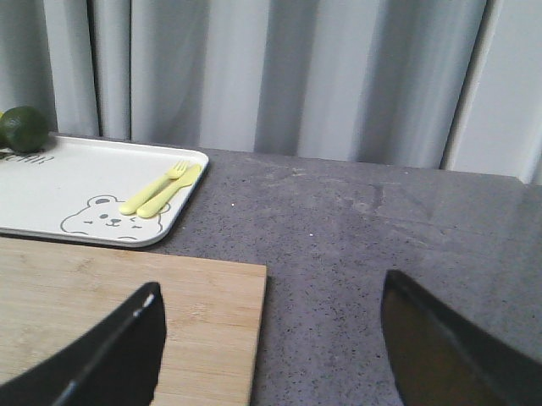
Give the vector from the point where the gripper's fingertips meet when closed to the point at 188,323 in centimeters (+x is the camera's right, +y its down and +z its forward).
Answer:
(-6.9, 7.5, 22.7)

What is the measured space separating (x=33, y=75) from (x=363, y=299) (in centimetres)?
68.6

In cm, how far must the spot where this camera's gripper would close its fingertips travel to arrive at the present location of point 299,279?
32.0

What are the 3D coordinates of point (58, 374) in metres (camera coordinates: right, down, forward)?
(-0.036, 0.031, 0.072)

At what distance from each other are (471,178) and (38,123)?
0.69m

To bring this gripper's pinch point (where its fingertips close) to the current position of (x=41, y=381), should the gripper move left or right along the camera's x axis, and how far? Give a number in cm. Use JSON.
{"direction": "left", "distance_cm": 4.1}

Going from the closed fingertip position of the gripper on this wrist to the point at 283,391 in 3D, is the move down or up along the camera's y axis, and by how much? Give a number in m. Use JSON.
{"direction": "down", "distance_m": 0.115}

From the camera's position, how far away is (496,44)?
0.62 meters

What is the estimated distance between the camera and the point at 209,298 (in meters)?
0.37

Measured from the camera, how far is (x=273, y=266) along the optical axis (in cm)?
44.7

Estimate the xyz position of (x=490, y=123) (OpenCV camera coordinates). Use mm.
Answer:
(358, -112, 677)

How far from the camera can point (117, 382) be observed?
81 mm

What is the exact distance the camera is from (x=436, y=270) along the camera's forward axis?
18.14 inches

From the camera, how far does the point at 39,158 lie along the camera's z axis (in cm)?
63.5

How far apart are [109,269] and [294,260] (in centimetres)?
18.9

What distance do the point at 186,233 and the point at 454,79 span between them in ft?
1.59

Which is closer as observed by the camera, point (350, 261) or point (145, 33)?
point (350, 261)

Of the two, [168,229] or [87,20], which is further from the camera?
[87,20]

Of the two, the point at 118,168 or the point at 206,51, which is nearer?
the point at 118,168

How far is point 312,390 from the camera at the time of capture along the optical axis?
315 mm

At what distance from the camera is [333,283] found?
0.43m

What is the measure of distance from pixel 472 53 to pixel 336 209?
337 millimetres

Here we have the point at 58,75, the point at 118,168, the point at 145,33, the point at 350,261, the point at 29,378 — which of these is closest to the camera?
the point at 29,378

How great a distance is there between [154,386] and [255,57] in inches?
25.09

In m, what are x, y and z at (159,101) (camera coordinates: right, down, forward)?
(-0.190, -0.160, 0.731)

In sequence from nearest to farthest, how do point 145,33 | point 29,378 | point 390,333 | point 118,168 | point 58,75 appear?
point 29,378 < point 390,333 < point 118,168 < point 145,33 < point 58,75

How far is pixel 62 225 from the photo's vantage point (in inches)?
18.99
